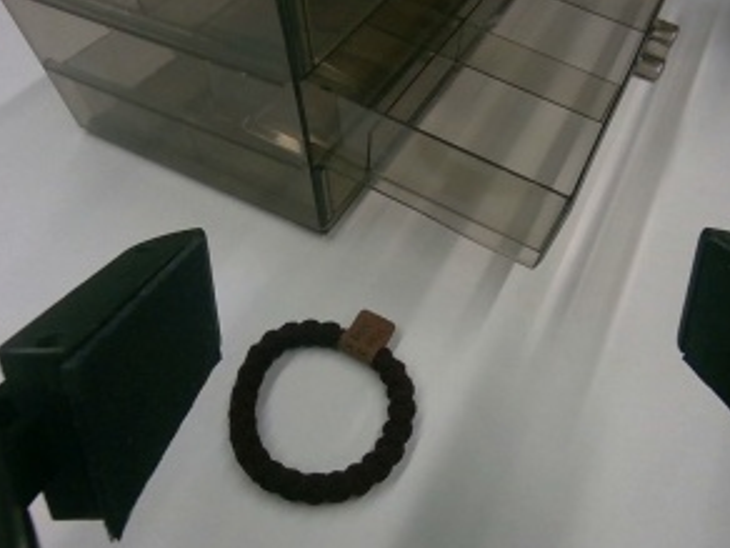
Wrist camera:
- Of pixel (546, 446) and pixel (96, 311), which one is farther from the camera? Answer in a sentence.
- Pixel (546, 446) is deeper.
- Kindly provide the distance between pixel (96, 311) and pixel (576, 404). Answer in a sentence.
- It's about 15.1 cm.
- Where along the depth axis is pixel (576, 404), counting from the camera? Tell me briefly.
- Maybe 17.5 cm.
